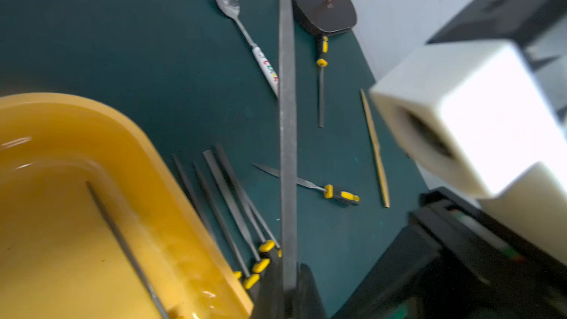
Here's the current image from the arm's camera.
<question>Please give the three-axis offset from the jaws to the storage box seen at <109, 114>.
(a) right 10.9 cm; down 3.2 cm; forward 7.8 cm
(b) left 10.9 cm; down 3.2 cm; forward 7.8 cm
(c) right 10.9 cm; up 3.2 cm; forward 7.8 cm
(d) left 10.9 cm; up 3.2 cm; forward 7.8 cm</question>
<answer>(d) left 10.9 cm; up 3.2 cm; forward 7.8 cm</answer>
